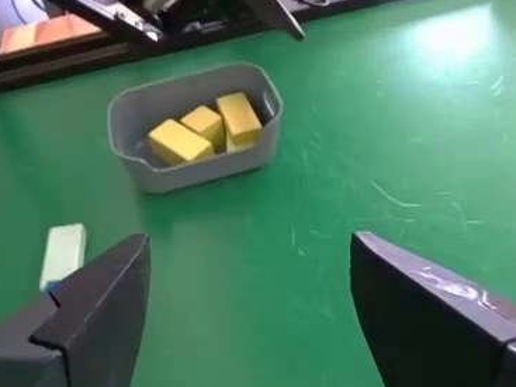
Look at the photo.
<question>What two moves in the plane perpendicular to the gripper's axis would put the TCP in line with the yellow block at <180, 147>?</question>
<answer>Shift 45 millimetres left and 64 millimetres down.</answer>
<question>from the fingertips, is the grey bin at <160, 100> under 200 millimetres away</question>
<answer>No</answer>
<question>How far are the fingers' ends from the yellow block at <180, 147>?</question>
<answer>321 millimetres from the fingertips.</answer>
